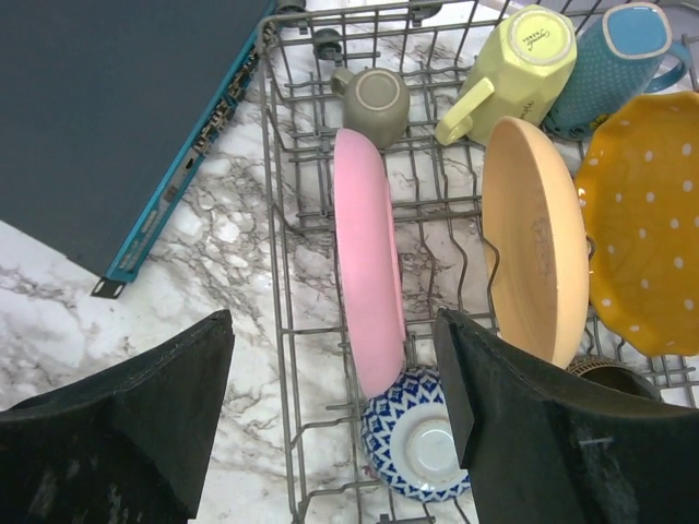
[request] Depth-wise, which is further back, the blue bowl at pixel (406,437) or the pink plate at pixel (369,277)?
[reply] The blue bowl is more distant.
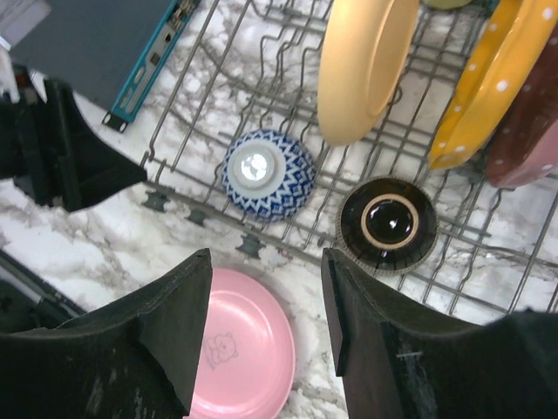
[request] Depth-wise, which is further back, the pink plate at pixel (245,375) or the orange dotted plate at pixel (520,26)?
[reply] The pink plate is more distant.
